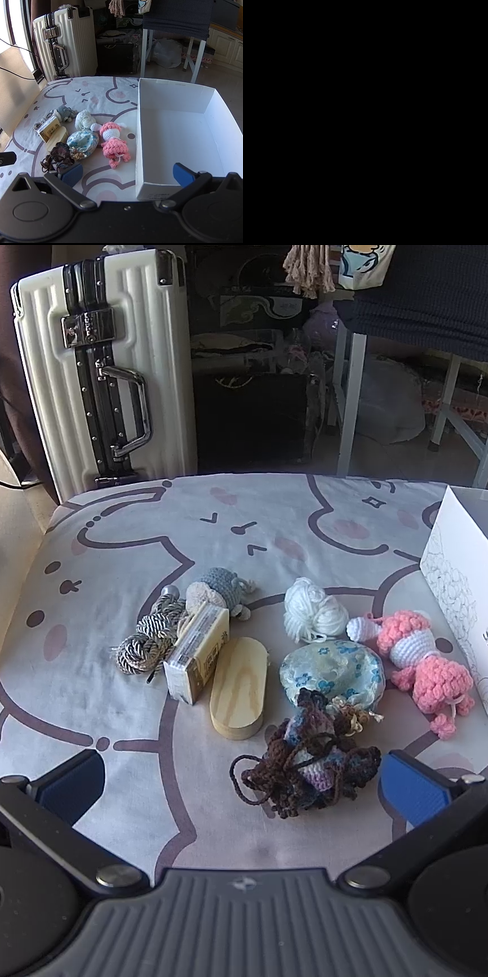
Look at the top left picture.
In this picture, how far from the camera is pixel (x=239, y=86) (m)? About 0.896 meters
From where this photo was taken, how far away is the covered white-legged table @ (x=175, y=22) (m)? About 0.678 meters
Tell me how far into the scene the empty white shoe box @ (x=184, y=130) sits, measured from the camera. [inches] About 15.0 inches
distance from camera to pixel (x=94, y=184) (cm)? About 29.4 centimeters
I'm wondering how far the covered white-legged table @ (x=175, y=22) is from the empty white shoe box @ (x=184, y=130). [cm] About 74.6 centimeters
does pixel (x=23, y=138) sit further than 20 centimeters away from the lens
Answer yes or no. Yes
